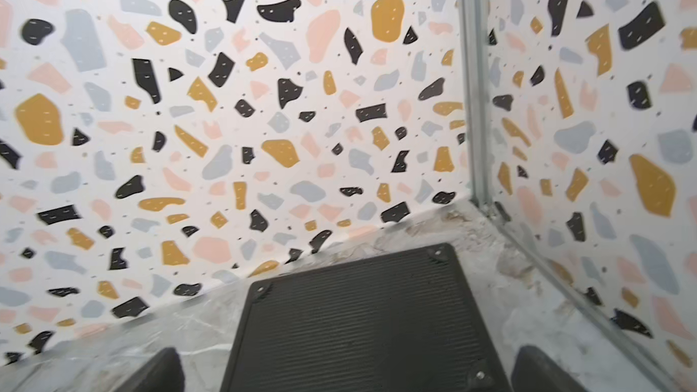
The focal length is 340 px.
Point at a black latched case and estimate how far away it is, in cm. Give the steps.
Pixel: (365, 369)
Edge pixels: (226, 373), (492, 343)
Size in the image = √((492 - 226)² + (373 - 343)²) = 268 px
Physical size ≈ 28.4 cm
Depth = focal length × physical size / size in the image = 340 × 28.4 / 268 = 36.0 cm
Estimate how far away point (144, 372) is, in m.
0.08
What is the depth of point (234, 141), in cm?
52.9
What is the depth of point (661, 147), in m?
0.32
